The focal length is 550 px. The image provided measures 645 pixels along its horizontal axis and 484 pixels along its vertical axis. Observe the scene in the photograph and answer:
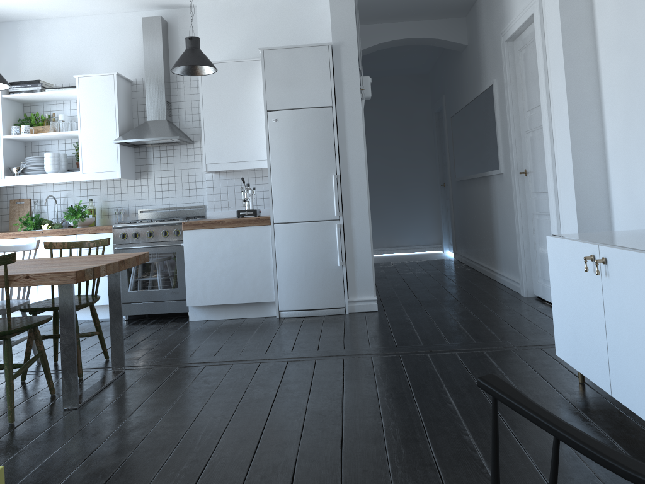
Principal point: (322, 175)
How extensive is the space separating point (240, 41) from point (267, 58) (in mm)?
877

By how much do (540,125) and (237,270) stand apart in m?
2.84

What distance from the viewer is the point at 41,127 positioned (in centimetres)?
564

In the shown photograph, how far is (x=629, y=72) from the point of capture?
3.02 m

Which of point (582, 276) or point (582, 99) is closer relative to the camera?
point (582, 276)

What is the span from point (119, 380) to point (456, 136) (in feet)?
18.4

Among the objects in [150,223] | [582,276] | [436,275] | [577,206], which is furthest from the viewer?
[436,275]

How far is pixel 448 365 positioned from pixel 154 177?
3.73 m

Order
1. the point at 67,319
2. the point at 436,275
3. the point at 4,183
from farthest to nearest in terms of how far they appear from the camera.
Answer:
the point at 436,275, the point at 4,183, the point at 67,319

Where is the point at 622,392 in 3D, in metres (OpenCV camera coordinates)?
(1.17, 0.85, 2.16)

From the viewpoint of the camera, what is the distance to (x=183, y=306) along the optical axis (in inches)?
198

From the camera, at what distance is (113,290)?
11.4ft

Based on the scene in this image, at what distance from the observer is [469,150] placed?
6.90m

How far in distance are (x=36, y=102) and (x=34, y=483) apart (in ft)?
15.2

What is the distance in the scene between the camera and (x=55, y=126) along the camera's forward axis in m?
5.49

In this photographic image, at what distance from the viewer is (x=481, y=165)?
6341mm

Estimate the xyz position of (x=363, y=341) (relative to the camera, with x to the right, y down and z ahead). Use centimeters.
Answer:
(29, 115, 384)

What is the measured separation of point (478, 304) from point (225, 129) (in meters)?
2.79

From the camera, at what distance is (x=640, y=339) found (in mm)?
1991

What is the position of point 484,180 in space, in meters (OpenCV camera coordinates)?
(1.85, 0.05, 6.33)

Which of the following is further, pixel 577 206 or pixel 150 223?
pixel 150 223

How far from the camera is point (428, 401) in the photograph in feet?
8.69
